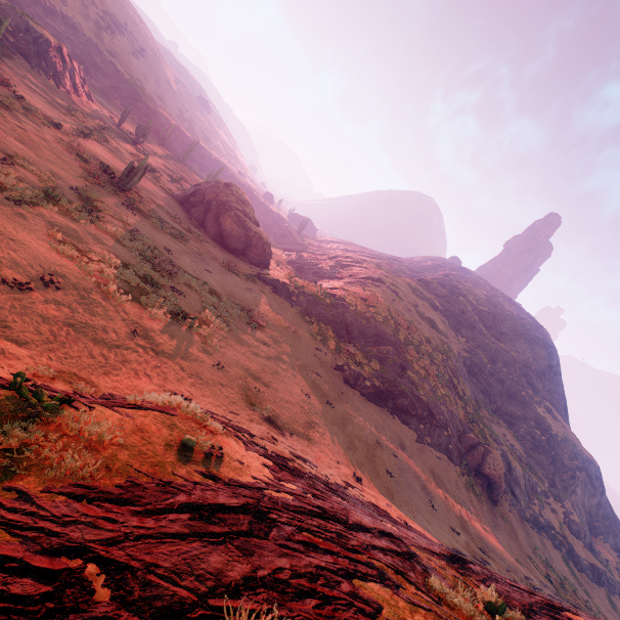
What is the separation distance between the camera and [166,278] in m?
16.9

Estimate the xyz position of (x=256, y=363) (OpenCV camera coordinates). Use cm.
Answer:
(-275, 276, 1692)

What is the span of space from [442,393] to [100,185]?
105 ft

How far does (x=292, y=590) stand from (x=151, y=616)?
1.15 metres

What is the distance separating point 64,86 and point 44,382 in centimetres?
4021

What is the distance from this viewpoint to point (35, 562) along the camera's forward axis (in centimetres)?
267

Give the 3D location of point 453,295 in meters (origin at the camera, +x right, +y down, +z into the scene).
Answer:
(25.65, -2.65, 57.92)

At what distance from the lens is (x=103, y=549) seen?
9.76 ft

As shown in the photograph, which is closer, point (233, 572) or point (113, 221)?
point (233, 572)

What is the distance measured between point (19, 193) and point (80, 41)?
196ft

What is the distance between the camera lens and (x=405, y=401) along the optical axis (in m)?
27.3

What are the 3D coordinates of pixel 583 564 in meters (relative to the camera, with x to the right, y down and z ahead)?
(27.54, 25.55, 32.70)

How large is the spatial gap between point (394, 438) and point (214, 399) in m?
16.3

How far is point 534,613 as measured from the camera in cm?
576

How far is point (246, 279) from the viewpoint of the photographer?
27.4 m

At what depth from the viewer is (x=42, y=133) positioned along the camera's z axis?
20266mm

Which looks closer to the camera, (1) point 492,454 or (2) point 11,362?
(2) point 11,362

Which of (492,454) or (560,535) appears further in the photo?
(560,535)

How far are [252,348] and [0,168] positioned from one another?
13345 mm

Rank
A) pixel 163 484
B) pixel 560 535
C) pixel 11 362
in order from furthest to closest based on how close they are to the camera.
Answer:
pixel 560 535 → pixel 11 362 → pixel 163 484

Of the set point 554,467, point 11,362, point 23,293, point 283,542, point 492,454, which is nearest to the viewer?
point 283,542

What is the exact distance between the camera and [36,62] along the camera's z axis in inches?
1197

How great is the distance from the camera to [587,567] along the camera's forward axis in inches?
1297
